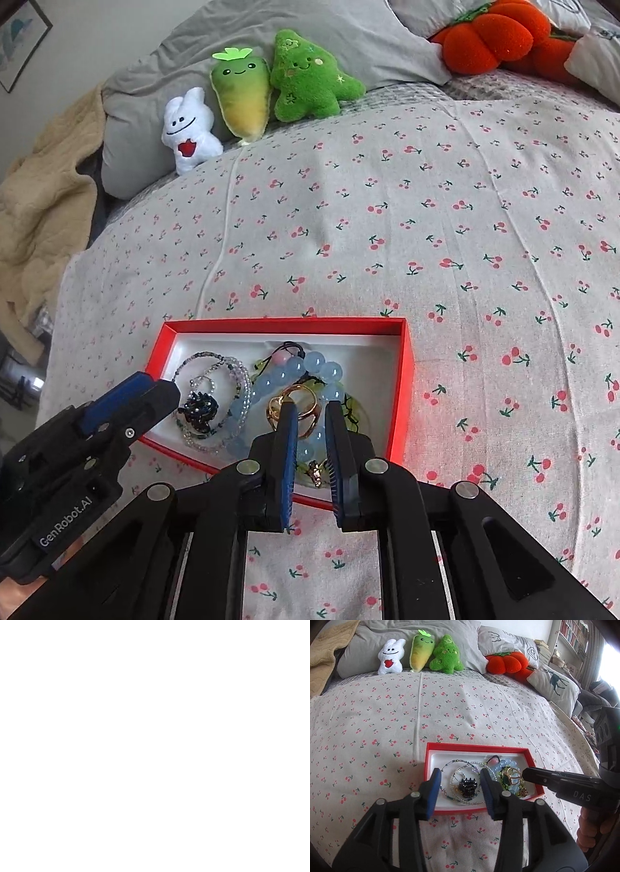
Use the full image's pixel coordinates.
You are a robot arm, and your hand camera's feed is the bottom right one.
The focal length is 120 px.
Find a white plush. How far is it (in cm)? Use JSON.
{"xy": [390, 658], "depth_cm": 33.7}
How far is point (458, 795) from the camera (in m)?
0.140
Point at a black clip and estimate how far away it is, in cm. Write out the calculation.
Position in the image: (467, 786)
Endpoints: (464, 797), (471, 777)
Size in pixels = sqrt((471 - 464)**2 + (797 - 777)**2) = 21 px
Real size ~ 2.7 cm
Distance = focal length * real size / size in pixels = 120 * 2.7 / 21 = 15.4 cm
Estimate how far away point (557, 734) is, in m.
0.371
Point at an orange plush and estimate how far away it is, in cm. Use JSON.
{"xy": [505, 661], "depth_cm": 58.3}
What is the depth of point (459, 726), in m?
0.261
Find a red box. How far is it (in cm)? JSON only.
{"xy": [476, 748], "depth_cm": 17.8}
